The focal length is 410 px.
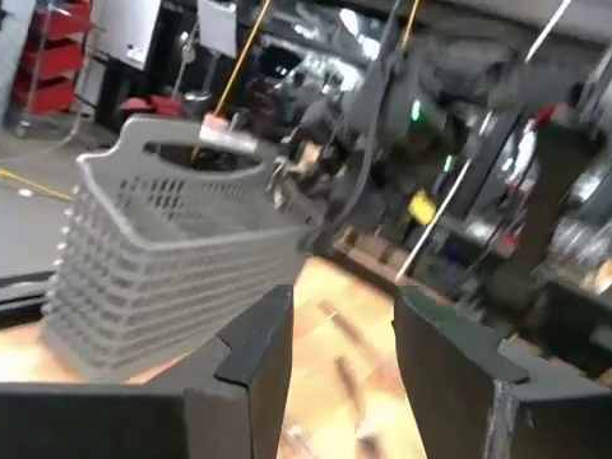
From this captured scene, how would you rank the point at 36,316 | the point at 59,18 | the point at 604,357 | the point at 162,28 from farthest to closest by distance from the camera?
the point at 162,28 > the point at 59,18 > the point at 604,357 > the point at 36,316

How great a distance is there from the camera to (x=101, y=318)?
0.952 ft

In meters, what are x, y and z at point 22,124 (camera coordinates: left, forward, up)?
(2.413, 3.433, 0.894)

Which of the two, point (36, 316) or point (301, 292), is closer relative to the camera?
point (36, 316)

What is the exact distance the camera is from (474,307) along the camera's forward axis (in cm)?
85.3

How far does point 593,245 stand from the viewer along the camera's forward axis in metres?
0.998

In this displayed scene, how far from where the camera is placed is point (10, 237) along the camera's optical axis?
1.995 metres

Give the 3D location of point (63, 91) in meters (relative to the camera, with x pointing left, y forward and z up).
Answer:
(2.128, 3.550, 1.211)

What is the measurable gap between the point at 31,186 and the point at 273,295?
3.104 metres

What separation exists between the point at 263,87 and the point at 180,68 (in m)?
0.798

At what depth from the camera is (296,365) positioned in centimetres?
46.2

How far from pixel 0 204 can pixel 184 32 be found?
2325mm

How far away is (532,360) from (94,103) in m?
4.630

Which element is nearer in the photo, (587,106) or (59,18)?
(587,106)

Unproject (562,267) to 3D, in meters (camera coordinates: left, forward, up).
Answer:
(-0.632, 1.021, -0.093)

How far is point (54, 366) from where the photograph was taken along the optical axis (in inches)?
12.64

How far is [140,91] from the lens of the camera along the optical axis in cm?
392.1

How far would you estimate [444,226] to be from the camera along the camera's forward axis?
1082 mm

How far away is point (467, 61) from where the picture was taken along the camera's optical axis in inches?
14.95

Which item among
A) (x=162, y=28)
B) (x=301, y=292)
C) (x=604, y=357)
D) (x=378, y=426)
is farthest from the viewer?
(x=162, y=28)

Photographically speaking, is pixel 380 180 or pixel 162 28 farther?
pixel 162 28

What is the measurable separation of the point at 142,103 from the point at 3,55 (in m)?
1.683

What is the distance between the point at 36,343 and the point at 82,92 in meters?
4.145
